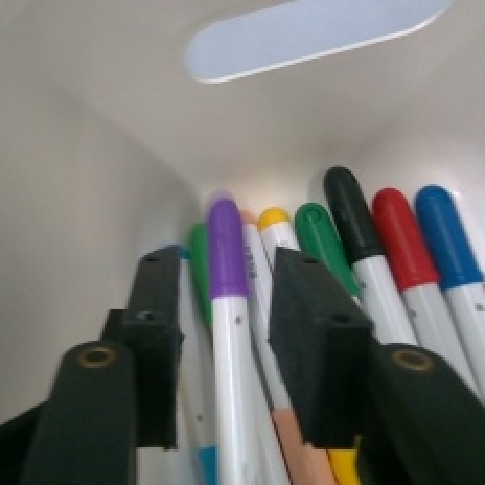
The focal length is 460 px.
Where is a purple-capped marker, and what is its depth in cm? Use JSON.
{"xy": [224, 304], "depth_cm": 18.0}
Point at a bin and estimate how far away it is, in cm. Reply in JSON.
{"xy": [55, 210], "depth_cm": 11.9}
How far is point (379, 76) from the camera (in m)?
0.16
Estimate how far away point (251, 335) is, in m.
0.19
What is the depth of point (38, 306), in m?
0.10
